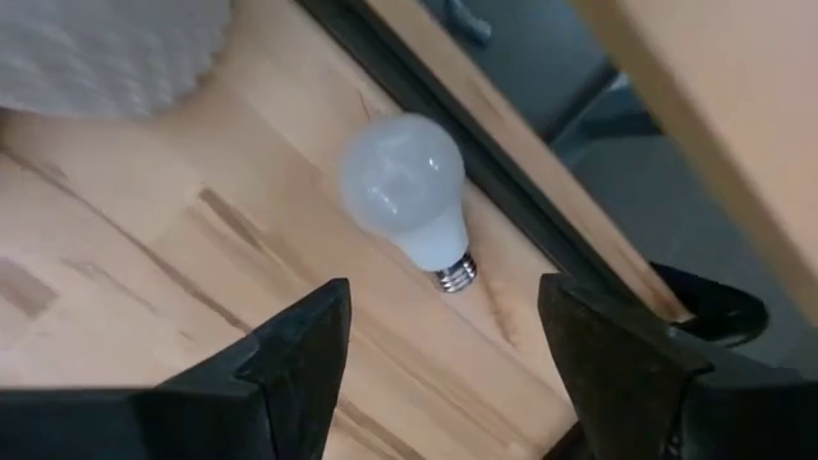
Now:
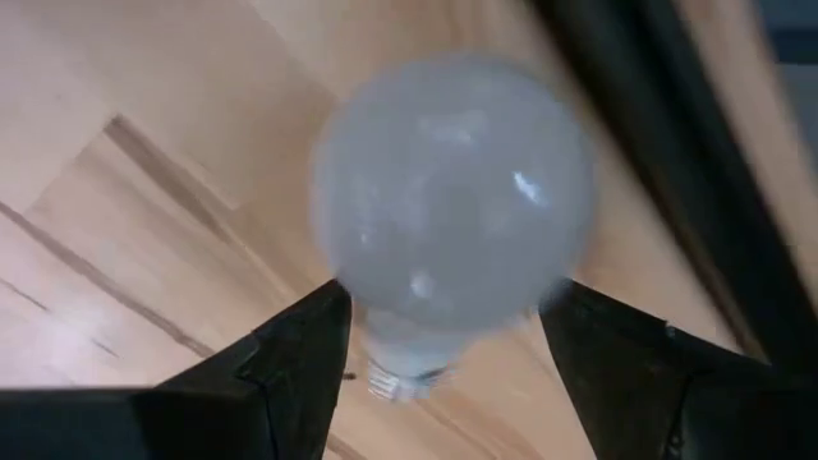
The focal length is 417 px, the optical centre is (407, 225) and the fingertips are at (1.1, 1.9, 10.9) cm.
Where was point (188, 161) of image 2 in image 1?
[242, 208]
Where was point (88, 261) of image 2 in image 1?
[180, 271]
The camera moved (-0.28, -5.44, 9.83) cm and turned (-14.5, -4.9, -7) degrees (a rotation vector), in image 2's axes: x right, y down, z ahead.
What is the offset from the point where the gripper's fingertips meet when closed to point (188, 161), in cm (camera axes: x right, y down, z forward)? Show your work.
Match in image 1: (242, 208)
Lens distortion: small
Corrected for the turn = (242, 208) rotated by (14.5, 4.9, 7) degrees = (285, 83)
Disparity in x = 285 - 188 = 97 px
Pixels from centre = 285 - 407 = -122 px
Depth = (focal length * move right - pixels from centre * move ahead) / disparity = (417 * (-0.28) - (-122) * 9.83) / 97 = (-116.76 - (-1199.26)) / 97 = 1082.5 / 97 = 11.2 cm
Right of the camera = (x - centre x) * depth / focal length = (188 - 407) * 11.2 / 417 = -5.9 cm
Down from the camera = (y - centre y) * depth / focal length = (161 - 225) * 11.2 / 417 = -1.7 cm
From the fingertips = (right, down, depth) - fingertips = (-5.9, -1.7, 11.2) - (1.1, 1.9, 10.9) = (-7.0, -3.6, 0.3) cm
If I closed now, would that point be between the fingertips? no
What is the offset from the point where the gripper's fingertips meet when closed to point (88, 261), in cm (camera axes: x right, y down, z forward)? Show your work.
Match in image 1: (180, 271)
Lens distortion: small
Corrected for the turn = (180, 271) rotated by (14.5, 4.9, 7) degrees = (225, 140)
Disparity in x = 225 - 88 = 137 px
Pixels from centre = 225 - 407 = -182 px
Depth = (focal length * move right - pixels from centre * move ahead) / disparity = (417 * (-0.28) - (-182) * 9.83) / 137 = (-116.76 - (-1789.06)) / 137 = 1672.3 / 137 = 12.2 cm
Right of the camera = (x - centre x) * depth / focal length = (88 - 407) * 12.2 / 417 = -9.3 cm
Down from the camera = (y - centre y) * depth / focal length = (261 - 225) * 12.2 / 417 = 1.1 cm
From the fingertips = (right, down, depth) - fingertips = (-9.3, 1.1, 12.2) - (1.1, 1.9, 10.9) = (-10.4, -0.8, 1.3) cm
If I closed now, would that point be between the fingertips? no
